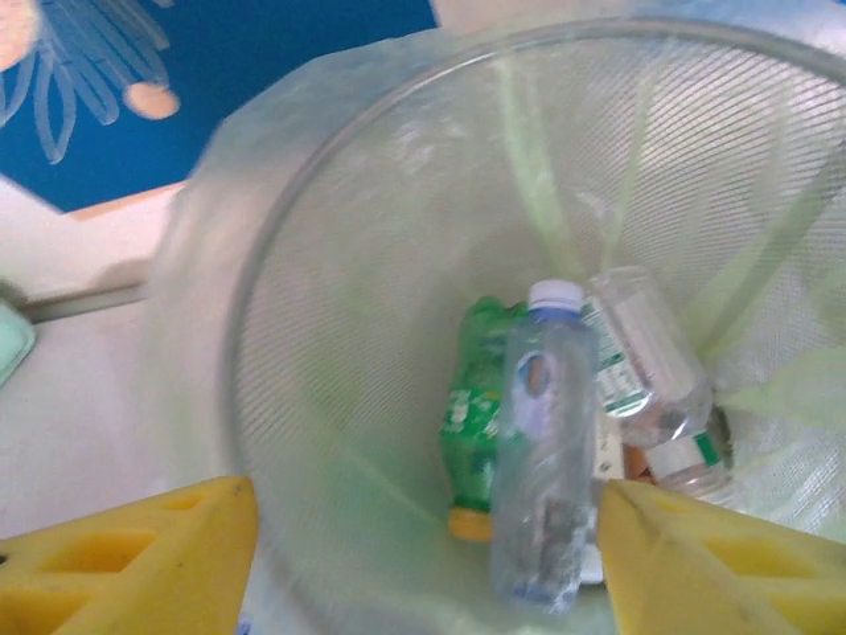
Input: Looking through the wrist camera, on which side of the gripper would you not find the white cap at pixel (x=547, y=294): right or left?
Output: left
Input: Using the usual image convention with the origin at the top-left corner, which has a smaller row index: the green bottle at pixel (x=468, y=433) or the white cap at pixel (x=547, y=294)?
Output: the white cap
Input: If the gripper swept sideways toward the white cap at pixel (x=547, y=294), which of its sides, right or left, would the gripper reach first, as seen from the camera?
Output: left
